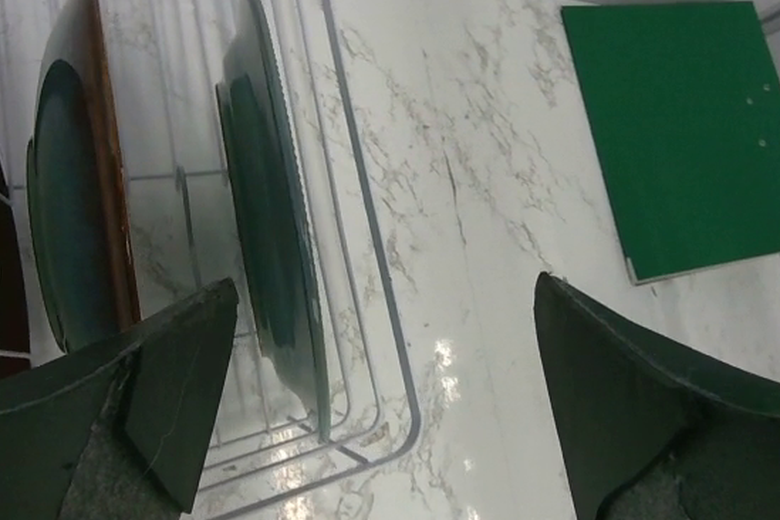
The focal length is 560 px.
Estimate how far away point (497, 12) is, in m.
0.574
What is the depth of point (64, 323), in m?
0.176
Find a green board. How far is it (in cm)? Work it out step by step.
Position in the image: (698, 147)
Edge pixels: (665, 5), (731, 261)
Apparent span = sqrt((731 - 665)^2 + (261 - 5)^2) = 264 px
Actual span: about 30.7 cm
Depth = focal length * actual span / apparent span = 560 * 30.7 / 264 = 65.1 cm
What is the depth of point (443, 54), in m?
0.524
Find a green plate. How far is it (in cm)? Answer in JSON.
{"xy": [272, 218], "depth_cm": 19.3}
